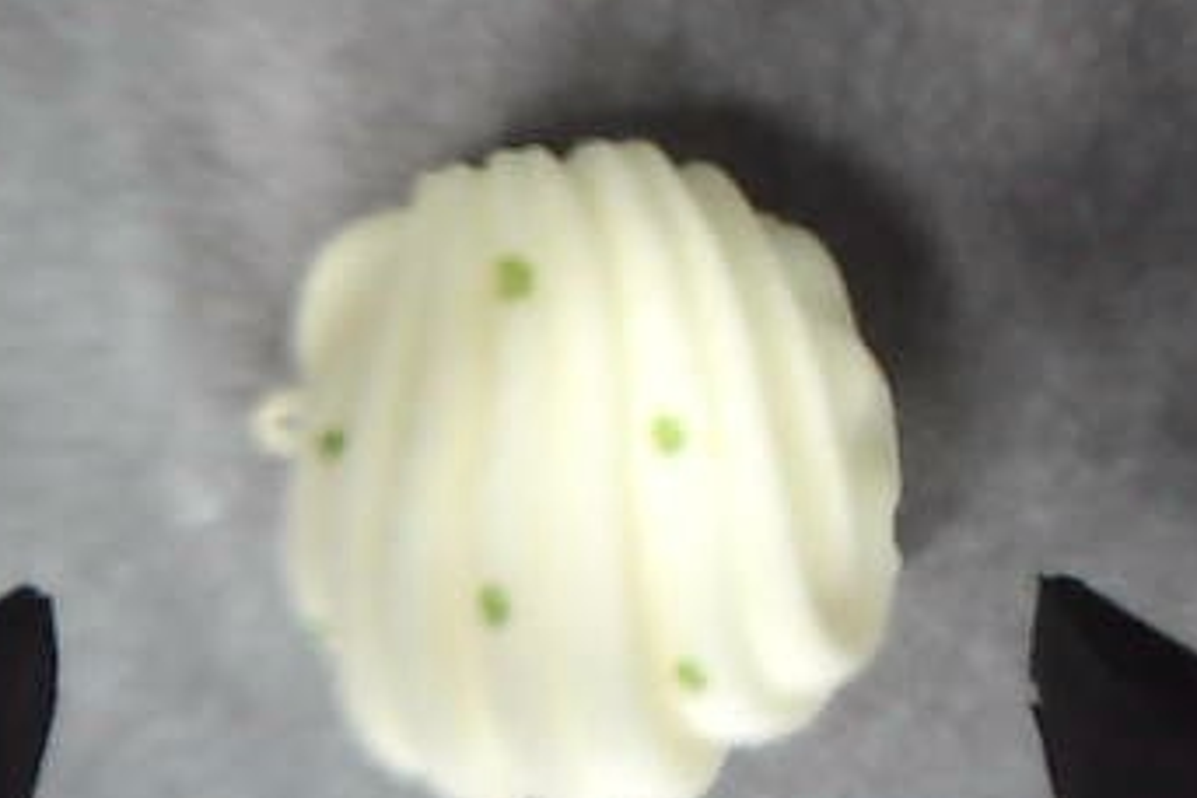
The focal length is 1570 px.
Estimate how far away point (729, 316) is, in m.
0.121
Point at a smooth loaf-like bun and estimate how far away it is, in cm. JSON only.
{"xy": [586, 428], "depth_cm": 11.8}
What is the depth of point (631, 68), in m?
0.144
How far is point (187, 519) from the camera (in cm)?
15.9
